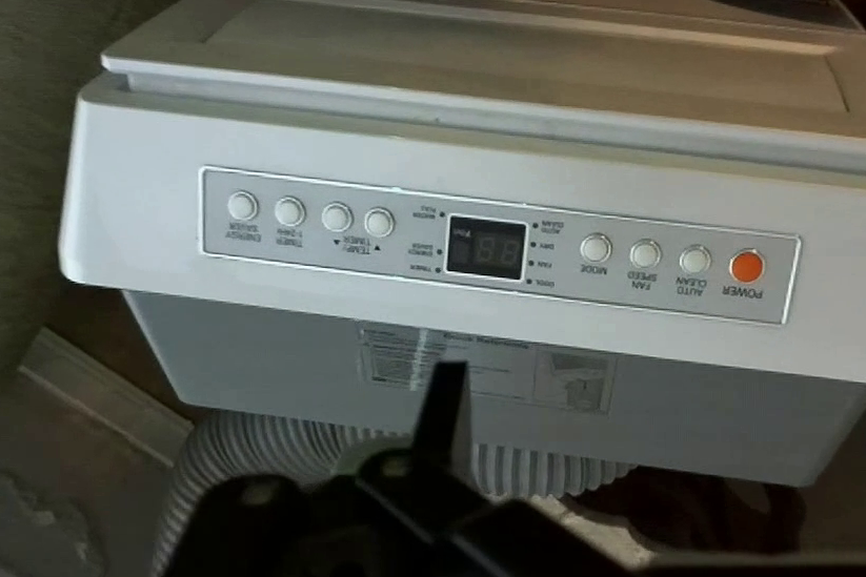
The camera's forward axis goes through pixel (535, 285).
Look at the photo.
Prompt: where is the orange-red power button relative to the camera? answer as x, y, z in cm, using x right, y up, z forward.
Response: (10.8, 1.0, 39.3)

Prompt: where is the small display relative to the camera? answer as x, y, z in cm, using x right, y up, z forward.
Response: (-2.6, 2.1, 40.4)

